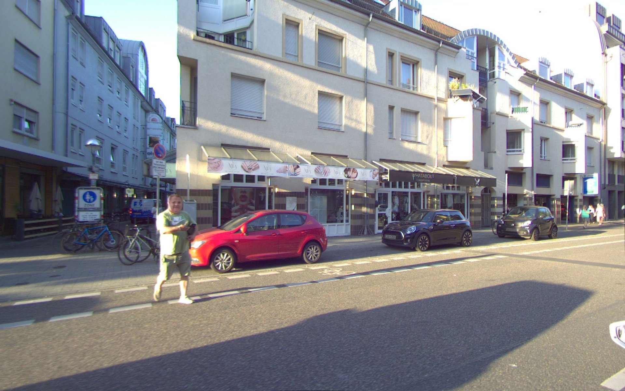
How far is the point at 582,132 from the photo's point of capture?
92.8 feet

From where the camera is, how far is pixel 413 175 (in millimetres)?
15799

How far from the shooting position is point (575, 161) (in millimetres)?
26027

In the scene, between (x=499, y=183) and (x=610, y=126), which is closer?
(x=499, y=183)

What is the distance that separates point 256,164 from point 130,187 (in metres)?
29.4

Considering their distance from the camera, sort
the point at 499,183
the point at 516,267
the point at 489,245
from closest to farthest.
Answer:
the point at 516,267 → the point at 489,245 → the point at 499,183

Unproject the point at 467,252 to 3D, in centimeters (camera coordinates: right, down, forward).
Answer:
(490, 168, 1028)

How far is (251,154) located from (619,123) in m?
35.8

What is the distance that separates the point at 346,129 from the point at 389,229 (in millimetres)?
5739

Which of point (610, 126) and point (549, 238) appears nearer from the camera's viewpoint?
point (549, 238)

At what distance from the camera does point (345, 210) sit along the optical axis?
17214 mm

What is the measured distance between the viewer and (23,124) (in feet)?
56.3

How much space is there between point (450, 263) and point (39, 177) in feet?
75.3

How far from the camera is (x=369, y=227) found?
626 inches

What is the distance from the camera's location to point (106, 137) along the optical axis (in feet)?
89.1

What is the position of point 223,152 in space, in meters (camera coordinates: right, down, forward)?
(-3.60, -1.71, 12.64)

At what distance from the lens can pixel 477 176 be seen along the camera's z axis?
18.5 metres

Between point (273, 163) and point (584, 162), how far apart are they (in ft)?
100

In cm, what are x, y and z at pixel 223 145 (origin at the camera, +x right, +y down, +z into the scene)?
(-354, -196, 1241)

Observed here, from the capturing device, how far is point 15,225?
13470 mm

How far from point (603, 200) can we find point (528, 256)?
30274mm

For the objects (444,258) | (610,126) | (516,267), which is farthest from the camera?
(610,126)

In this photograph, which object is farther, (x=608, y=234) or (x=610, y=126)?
(x=610, y=126)
